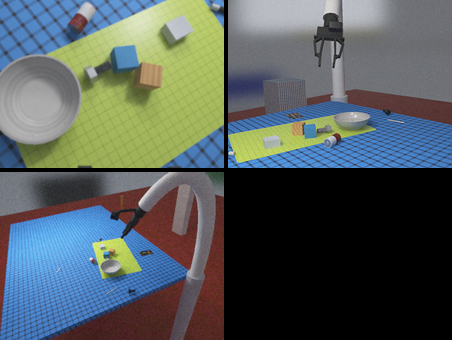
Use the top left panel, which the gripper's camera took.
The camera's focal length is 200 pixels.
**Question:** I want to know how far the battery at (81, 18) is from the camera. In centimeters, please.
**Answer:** 31.8cm or so.

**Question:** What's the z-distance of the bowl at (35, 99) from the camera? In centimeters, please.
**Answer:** I'd estimate 29.9cm.

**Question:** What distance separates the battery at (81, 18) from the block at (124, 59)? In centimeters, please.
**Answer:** The distance is about 9.8cm.

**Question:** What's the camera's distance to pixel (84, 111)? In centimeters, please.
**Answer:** It's about 31.7cm away.

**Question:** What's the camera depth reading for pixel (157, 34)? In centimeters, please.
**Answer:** Pixel (157, 34) sits about 37.1cm away.

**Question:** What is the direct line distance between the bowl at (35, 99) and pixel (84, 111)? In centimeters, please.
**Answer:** Approximately 7.8cm.

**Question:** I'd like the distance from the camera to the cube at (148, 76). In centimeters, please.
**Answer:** Roughly 31.4cm from the viewpoint.

